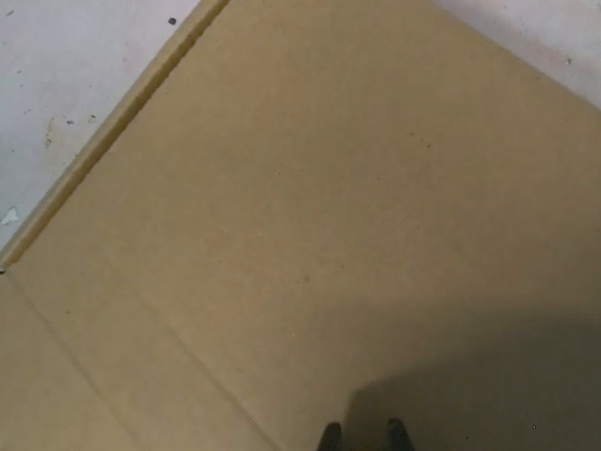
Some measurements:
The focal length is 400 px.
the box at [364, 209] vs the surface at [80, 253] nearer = the box at [364, 209]
